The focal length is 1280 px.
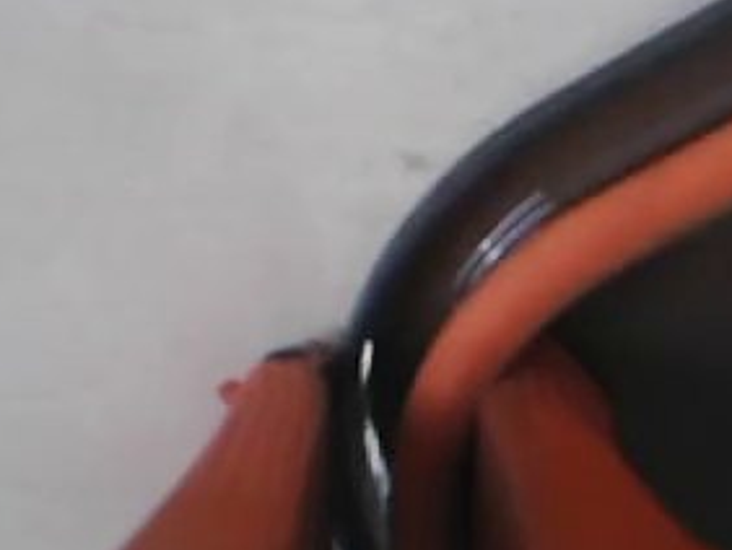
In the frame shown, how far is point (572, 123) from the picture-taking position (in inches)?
4.18

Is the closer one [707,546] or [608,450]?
[608,450]

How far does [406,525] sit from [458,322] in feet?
0.06

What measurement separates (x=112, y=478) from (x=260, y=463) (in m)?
0.04

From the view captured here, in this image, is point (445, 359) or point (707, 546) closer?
point (445, 359)

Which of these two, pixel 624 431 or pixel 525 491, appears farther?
pixel 624 431

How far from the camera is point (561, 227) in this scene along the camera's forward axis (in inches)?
3.98

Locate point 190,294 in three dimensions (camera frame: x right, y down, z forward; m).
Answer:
(-0.016, 0.002, 0.119)

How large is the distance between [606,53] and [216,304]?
4.2cm

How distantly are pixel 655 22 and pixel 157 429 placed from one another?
60mm

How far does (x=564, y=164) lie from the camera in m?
0.11

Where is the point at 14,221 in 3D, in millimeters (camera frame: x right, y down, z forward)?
(-31, -5, 114)

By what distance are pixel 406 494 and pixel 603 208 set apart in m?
0.03

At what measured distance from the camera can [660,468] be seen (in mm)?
125

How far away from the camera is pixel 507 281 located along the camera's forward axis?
4.01 inches

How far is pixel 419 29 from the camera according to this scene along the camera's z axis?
10.8 centimetres

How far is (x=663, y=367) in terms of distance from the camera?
12.0 centimetres

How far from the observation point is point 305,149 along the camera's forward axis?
0.11 metres

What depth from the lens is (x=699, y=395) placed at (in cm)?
12.2

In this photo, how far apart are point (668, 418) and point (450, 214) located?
0.03 m

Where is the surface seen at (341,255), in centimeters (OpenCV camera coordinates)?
(-0.2, -0.2, 11.8)
